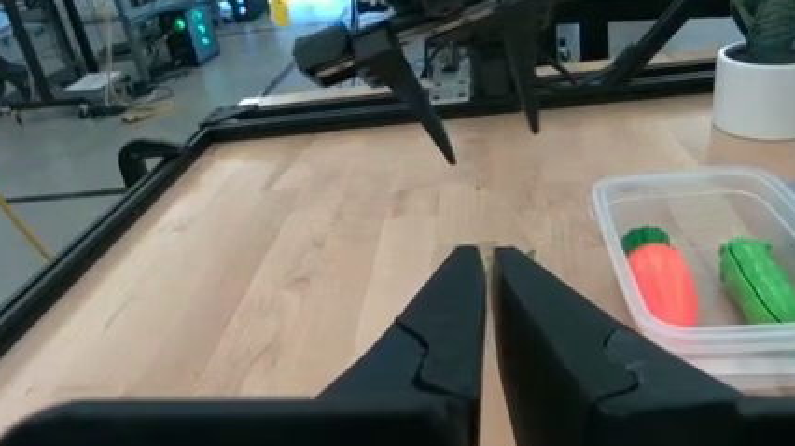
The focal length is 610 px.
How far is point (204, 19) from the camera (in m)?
4.696
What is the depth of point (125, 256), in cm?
52.8
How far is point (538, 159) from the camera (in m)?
0.599
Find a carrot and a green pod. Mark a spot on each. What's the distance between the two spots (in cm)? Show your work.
Carrot: pixel (659, 267), depth ≈ 34.8 cm
Green pod: pixel (762, 290), depth ≈ 33.5 cm
Difference in the image plane ≈ 5.4 cm
Depth difference = 34.8 - 33.5 = 1.3 cm
Total distance = √(difference in the image plane² + depth difference²) = √(5.4² + 1.3²) = 5.6 cm
